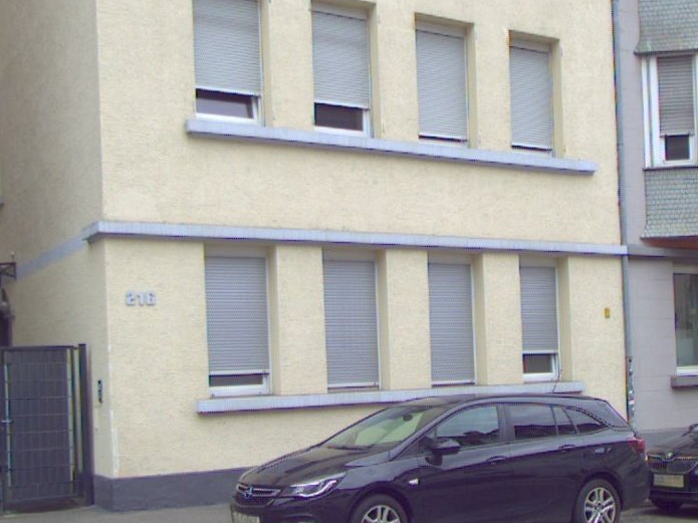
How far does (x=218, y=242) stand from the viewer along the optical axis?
12727 mm

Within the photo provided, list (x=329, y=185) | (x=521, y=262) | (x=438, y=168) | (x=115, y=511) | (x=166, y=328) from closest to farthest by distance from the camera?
(x=115, y=511), (x=166, y=328), (x=329, y=185), (x=438, y=168), (x=521, y=262)

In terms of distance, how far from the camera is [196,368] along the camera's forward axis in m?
12.1

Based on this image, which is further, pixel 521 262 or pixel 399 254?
pixel 521 262

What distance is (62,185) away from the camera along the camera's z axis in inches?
507

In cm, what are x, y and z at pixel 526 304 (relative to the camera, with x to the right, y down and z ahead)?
(276, 65, 1536)

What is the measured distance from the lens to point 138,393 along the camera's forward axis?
11713 millimetres

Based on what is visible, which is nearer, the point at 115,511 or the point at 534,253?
the point at 115,511

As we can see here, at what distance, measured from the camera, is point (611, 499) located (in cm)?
1025

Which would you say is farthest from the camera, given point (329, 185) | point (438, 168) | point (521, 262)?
point (521, 262)

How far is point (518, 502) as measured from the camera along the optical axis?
9436mm

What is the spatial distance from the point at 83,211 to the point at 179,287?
1464mm

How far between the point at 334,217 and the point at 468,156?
2.53 m

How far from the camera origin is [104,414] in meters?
11.5

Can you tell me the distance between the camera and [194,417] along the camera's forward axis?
12.0m

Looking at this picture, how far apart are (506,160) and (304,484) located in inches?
307

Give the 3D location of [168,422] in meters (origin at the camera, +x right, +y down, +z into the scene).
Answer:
(-2.19, 1.87, 11.87)

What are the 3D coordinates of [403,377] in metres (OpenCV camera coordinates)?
(0.76, 1.56, 13.72)

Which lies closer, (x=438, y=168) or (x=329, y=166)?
(x=329, y=166)

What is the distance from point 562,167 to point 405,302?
3690 millimetres

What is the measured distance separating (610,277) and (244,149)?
21.6ft

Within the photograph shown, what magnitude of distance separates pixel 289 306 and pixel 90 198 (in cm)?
283

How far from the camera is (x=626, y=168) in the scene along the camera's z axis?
54.0ft
